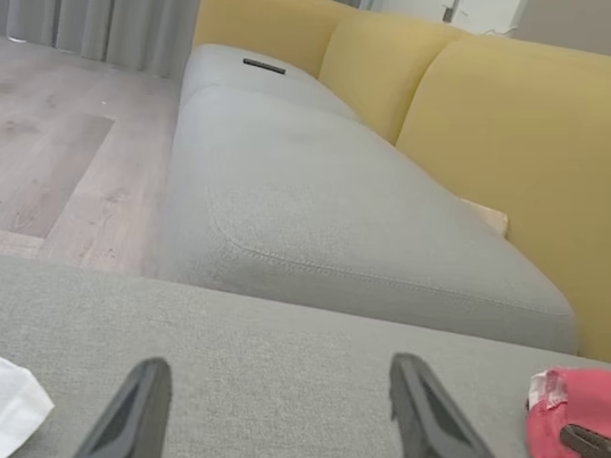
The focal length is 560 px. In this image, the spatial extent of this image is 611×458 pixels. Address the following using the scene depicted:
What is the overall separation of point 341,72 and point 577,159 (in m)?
1.608

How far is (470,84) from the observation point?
1421mm

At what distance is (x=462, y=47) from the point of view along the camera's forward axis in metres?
1.574

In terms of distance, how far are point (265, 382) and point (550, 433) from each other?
0.174 metres

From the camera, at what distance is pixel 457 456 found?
74 millimetres

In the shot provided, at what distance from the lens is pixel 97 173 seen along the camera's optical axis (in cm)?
169.8

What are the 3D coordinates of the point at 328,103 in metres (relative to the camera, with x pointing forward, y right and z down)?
(1.819, 0.068, -0.381)

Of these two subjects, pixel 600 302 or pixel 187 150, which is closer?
pixel 600 302

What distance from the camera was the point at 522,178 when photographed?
1.094m

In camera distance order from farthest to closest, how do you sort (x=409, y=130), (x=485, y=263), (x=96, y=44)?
(x=96, y=44)
(x=409, y=130)
(x=485, y=263)

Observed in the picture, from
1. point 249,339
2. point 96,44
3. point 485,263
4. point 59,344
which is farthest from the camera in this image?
point 96,44

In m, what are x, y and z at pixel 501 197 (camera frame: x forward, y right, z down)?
(1.148, 0.387, -0.060)

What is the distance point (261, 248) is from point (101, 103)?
7.044 ft

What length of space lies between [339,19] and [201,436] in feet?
9.155

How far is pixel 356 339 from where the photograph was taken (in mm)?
427

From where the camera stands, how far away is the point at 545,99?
3.642ft

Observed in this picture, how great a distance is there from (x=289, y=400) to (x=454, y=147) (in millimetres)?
1181

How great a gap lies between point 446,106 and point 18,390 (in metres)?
1.411

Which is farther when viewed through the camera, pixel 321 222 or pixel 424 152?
pixel 424 152

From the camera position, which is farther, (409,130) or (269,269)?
(409,130)

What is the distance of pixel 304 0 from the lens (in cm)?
287.1

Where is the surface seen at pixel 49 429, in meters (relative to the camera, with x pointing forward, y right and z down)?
(0.243, -0.121, 0.093)

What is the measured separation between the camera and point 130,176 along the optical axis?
176.6 centimetres
